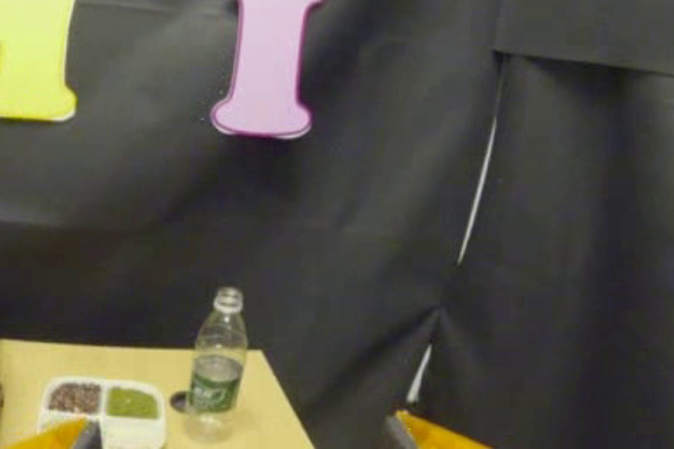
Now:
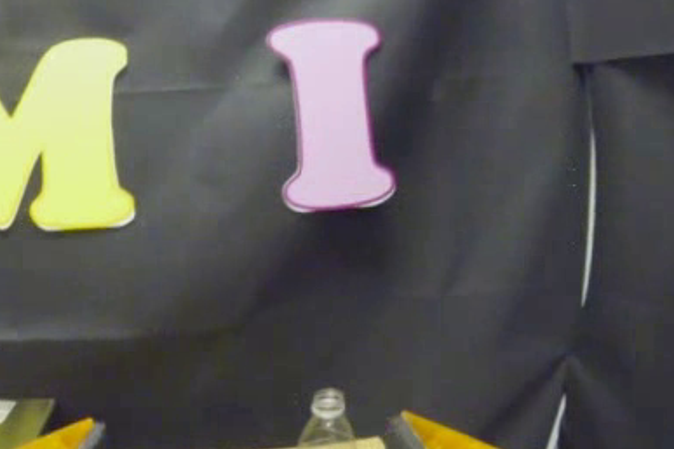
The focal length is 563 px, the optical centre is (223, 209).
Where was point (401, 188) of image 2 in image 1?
[316, 128]
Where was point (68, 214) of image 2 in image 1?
[14, 105]
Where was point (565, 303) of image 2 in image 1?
[443, 259]
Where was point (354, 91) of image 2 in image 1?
[292, 36]
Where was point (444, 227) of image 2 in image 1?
[347, 171]
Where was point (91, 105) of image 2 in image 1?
[53, 9]
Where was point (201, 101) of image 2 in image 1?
[153, 22]
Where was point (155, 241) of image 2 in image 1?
[88, 140]
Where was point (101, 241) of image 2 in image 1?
[39, 133]
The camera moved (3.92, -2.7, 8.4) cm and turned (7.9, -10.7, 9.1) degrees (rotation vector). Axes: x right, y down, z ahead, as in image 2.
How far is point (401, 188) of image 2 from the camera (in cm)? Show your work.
Same point in image 1: (316, 128)
Lens distortion: too large to triangulate
Depth ≈ 78.9 cm
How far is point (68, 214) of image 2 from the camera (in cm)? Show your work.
Same point in image 1: (14, 105)
Lens distortion: too large to triangulate
Depth ≈ 76.4 cm
